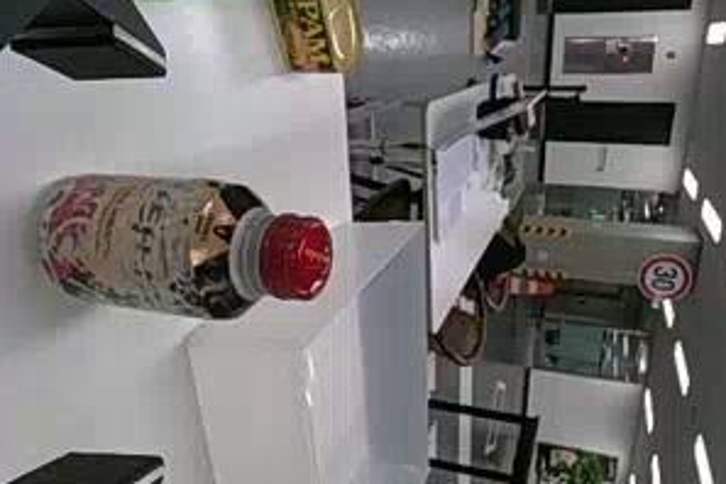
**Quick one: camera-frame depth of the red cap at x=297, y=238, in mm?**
I'd estimate 222 millimetres.

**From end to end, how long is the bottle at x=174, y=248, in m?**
Approximately 0.134 metres.

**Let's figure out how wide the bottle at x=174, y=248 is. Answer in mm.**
Maybe 58 millimetres.

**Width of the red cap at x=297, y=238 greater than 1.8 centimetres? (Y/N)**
Y

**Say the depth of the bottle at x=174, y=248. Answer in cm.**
Its depth is about 21.7 centimetres.

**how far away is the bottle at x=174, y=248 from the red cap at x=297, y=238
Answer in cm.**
About 5.0 centimetres, straight-line.

